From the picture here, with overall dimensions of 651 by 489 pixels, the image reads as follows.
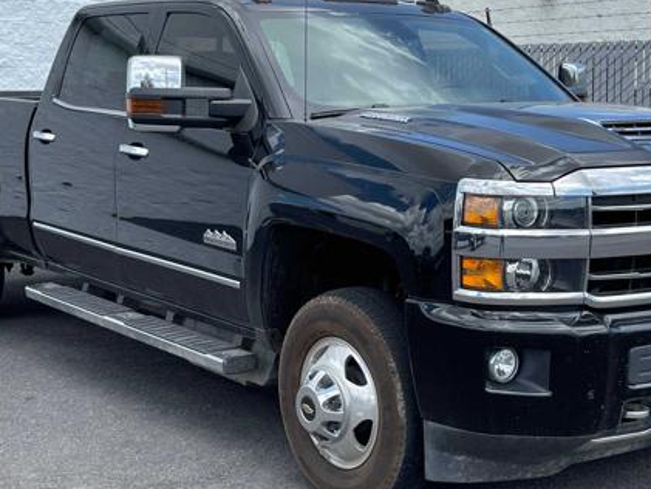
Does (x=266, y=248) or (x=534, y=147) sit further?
(x=266, y=248)

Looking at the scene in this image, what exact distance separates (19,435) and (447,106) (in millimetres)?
2552

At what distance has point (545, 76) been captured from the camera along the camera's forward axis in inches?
238

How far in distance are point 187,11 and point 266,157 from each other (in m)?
1.23

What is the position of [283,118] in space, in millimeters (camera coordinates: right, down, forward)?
(-174, -527, 4921)

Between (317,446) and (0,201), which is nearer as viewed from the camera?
(317,446)

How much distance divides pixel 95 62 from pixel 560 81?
2500mm

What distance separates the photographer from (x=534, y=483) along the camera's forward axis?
4.90 metres

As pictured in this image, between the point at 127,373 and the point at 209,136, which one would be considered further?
the point at 127,373

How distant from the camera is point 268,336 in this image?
16.4 ft

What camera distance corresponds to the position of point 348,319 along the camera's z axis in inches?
174

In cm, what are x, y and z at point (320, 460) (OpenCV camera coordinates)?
(-2, 86, 468)

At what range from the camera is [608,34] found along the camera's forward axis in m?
25.8

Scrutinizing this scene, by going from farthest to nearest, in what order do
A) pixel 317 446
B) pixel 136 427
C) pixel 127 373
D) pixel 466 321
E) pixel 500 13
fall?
pixel 500 13
pixel 127 373
pixel 136 427
pixel 317 446
pixel 466 321

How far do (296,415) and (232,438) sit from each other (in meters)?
0.94

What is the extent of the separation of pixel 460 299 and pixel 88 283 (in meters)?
3.08

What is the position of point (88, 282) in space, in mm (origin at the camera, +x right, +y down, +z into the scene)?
(-1290, 207, 6444)

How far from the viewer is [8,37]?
1144cm

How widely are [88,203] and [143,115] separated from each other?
1.39m

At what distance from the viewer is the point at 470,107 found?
4.99m

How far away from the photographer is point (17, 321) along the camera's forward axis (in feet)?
27.1

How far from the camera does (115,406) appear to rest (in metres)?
6.11

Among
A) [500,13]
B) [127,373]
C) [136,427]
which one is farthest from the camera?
[500,13]
